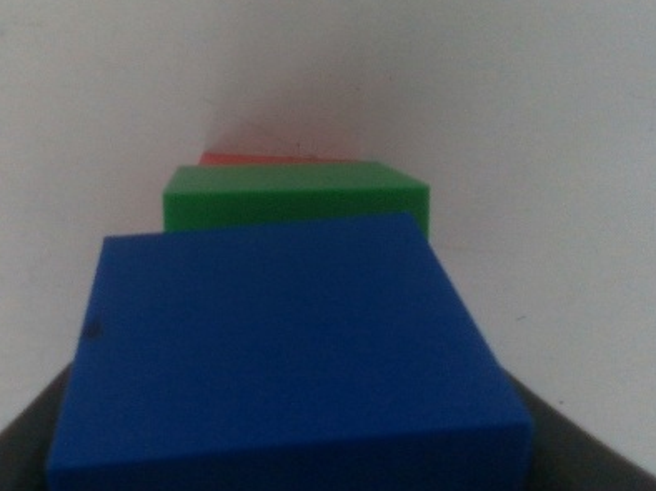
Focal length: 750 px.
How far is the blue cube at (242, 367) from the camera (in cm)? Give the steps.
Real span ~ 5.7 cm
Endpoints: (74, 367), (500, 367)
Span in pixels = 500 - 74 = 426 px
Distance from the camera = focal length * real span / span in pixels = 750 * 5.7 / 426 = 10.0 cm
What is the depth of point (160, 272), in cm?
11.9
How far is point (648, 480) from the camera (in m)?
0.079
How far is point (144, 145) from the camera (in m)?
0.223
